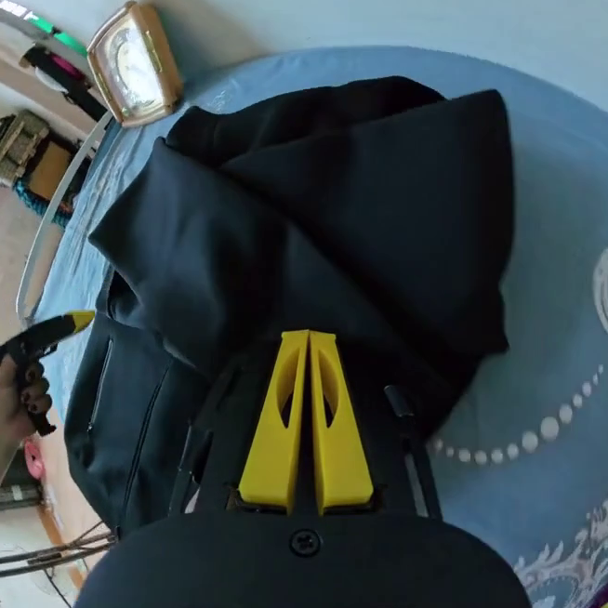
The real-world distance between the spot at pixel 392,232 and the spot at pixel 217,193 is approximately 22 cm.
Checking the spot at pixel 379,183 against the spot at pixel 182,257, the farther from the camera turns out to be the spot at pixel 182,257.
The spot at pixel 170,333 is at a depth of 35 cm.
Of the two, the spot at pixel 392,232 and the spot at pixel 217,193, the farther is the spot at pixel 217,193.
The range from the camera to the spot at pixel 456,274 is 21 cm.
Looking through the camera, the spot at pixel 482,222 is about 20 cm away.
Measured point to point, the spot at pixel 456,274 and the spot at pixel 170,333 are 36 cm apart.
